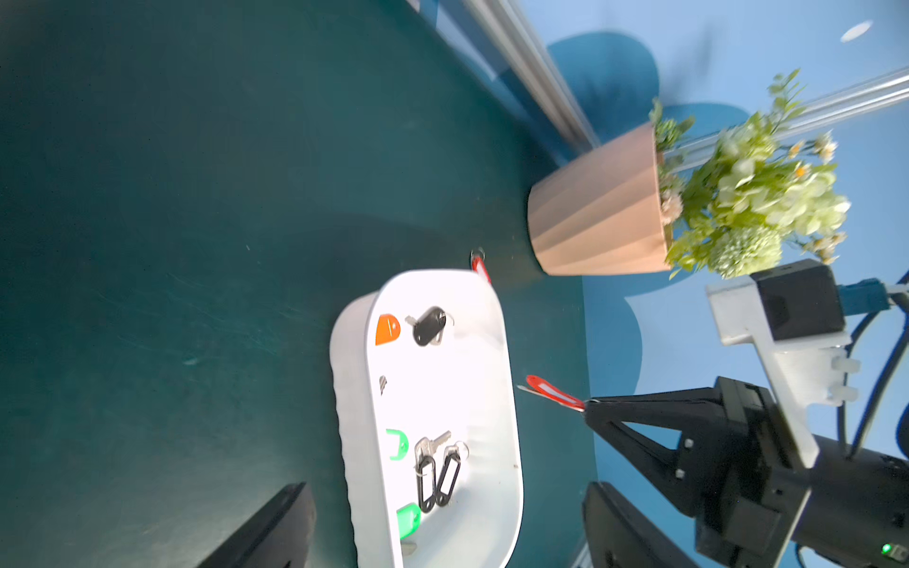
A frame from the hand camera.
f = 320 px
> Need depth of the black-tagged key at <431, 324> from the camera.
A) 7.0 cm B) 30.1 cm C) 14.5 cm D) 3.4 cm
B
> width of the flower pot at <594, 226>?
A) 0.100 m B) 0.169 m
B
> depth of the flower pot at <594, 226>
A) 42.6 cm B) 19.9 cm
A
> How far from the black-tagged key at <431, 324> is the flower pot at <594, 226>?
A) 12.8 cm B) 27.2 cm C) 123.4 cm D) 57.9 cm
B
